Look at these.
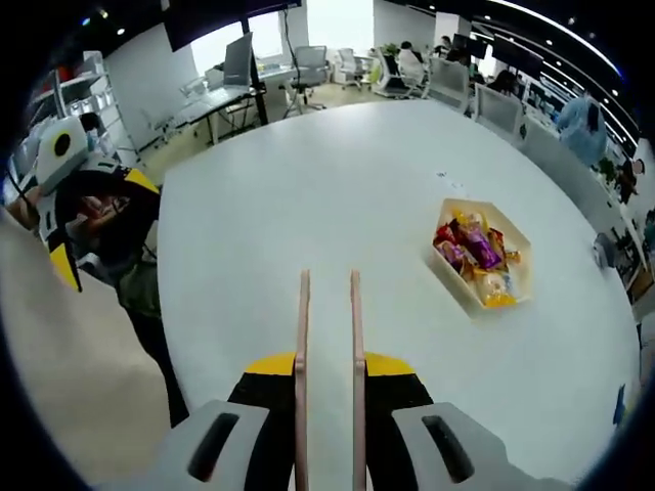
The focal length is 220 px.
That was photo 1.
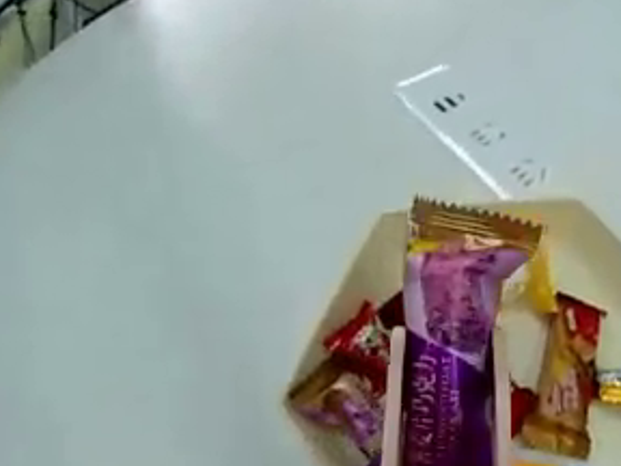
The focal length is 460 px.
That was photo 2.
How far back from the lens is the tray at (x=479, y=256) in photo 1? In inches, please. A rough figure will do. 10 inches
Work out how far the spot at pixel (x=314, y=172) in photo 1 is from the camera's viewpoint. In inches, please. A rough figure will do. 16 inches
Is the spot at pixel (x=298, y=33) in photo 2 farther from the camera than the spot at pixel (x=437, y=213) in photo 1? Yes
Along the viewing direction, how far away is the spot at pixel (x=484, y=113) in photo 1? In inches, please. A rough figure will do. 44 inches
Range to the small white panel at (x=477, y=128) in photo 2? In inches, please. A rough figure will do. 12 inches
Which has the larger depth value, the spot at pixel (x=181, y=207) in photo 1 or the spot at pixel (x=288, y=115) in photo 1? The spot at pixel (x=288, y=115) in photo 1
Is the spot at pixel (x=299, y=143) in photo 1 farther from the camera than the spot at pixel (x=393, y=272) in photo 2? Yes
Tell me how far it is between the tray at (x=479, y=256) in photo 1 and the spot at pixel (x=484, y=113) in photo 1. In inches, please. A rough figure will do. 67 inches
